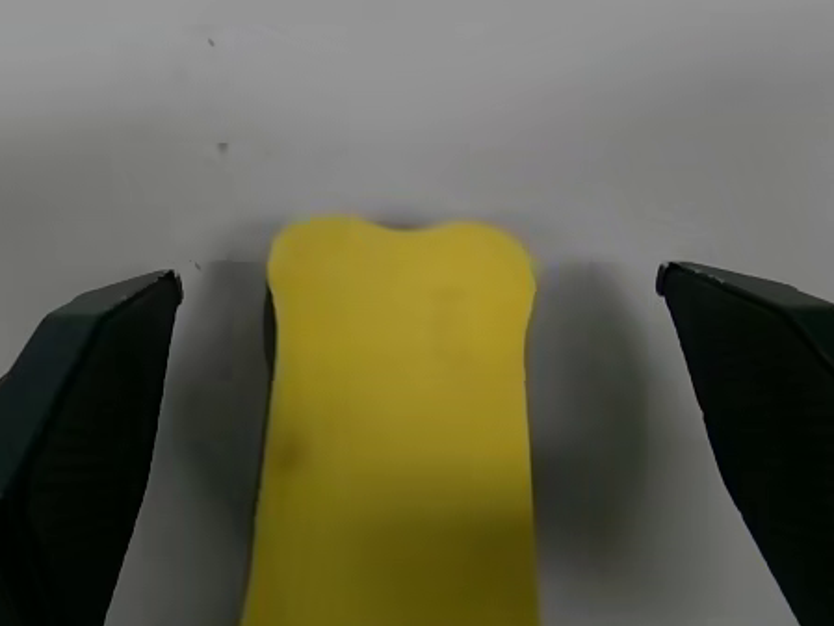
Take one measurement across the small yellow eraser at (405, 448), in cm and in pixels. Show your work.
Actual size ≈ 3.5 cm
Endpoints: (264, 445), (530, 451)
Apparent size = √((530 − 264)² + (451 − 445)²) = 266 px
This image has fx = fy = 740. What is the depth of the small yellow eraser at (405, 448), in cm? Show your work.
Distance from the camera = focal length × actual size / apparent size = 740 × 3.5 / 266 = 9.7 cm
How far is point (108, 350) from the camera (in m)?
0.076
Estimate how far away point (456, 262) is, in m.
0.107
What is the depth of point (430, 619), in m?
0.084
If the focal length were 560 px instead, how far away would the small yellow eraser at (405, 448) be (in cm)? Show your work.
Distance from the camera = focal length × actual size / apparent size = 560 × 3.5 / 266 = 7.4 cm
